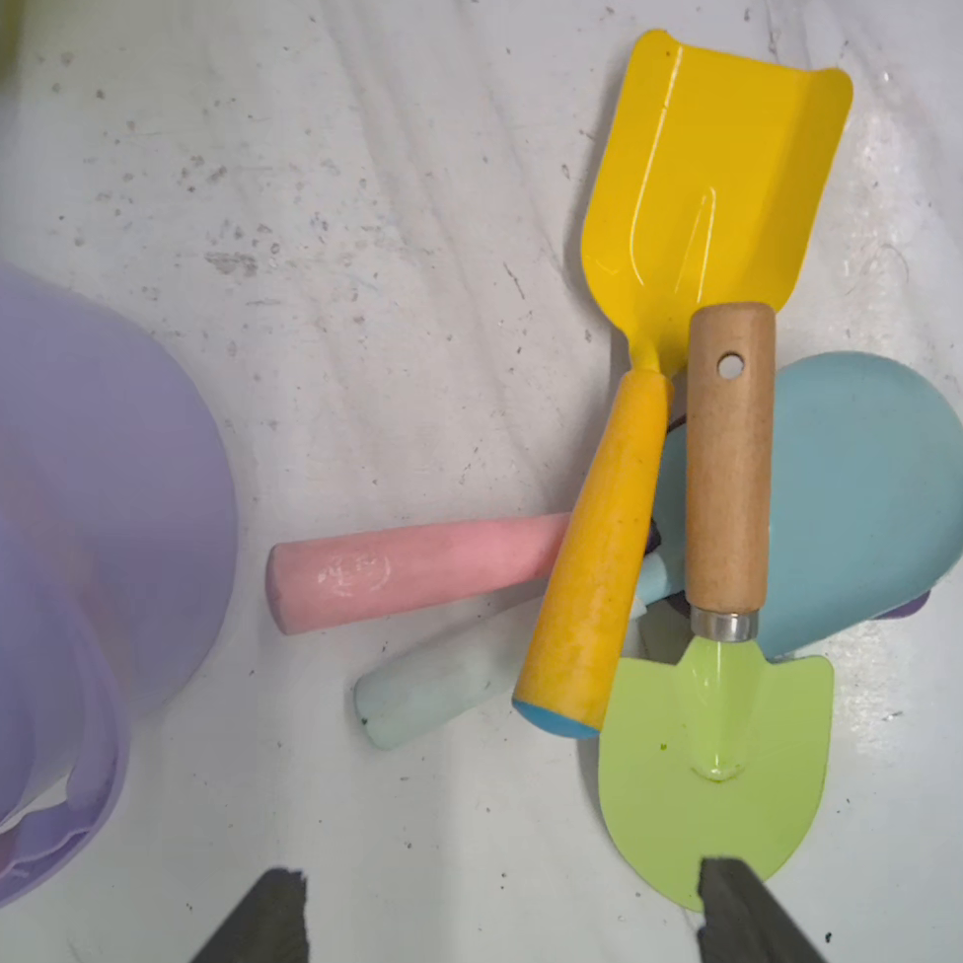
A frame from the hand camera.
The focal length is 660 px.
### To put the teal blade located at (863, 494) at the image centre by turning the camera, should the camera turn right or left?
right

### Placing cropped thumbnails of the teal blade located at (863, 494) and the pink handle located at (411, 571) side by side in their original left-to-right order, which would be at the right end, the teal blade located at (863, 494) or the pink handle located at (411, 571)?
the teal blade

